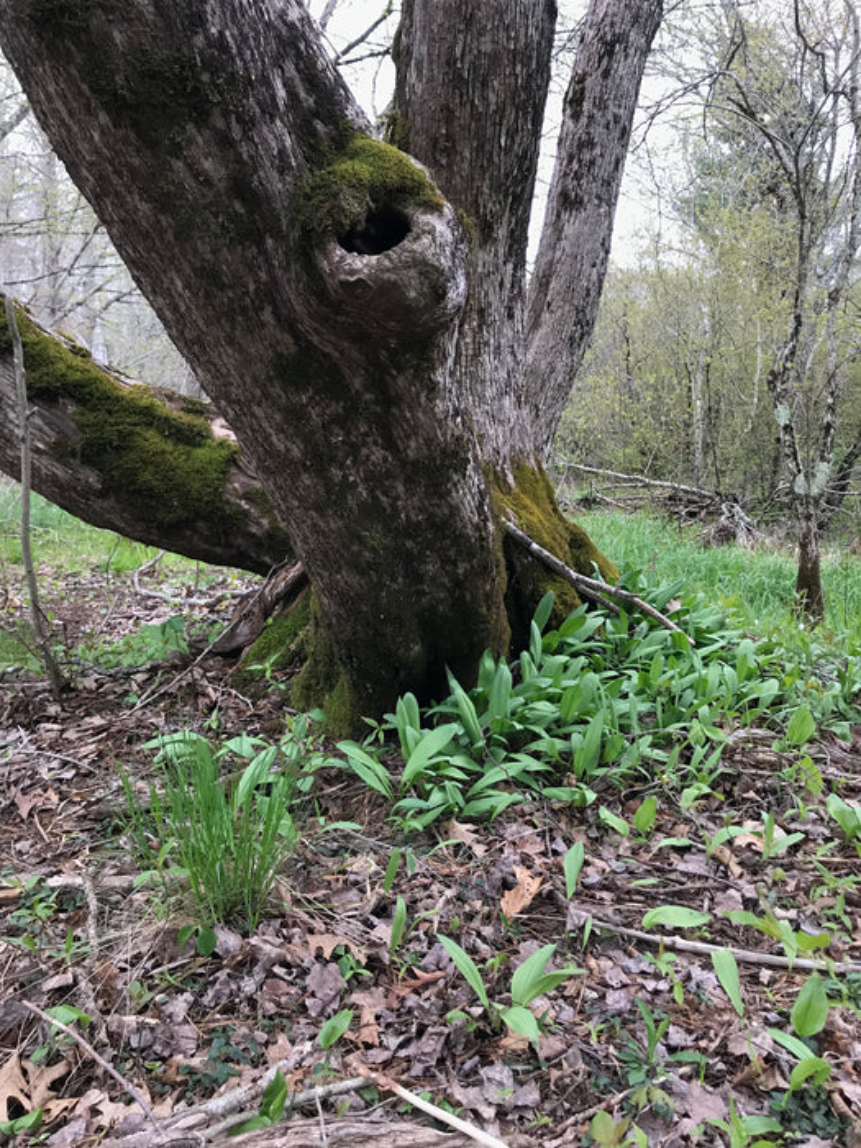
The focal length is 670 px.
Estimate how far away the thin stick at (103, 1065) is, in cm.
132.0
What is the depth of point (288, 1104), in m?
1.264
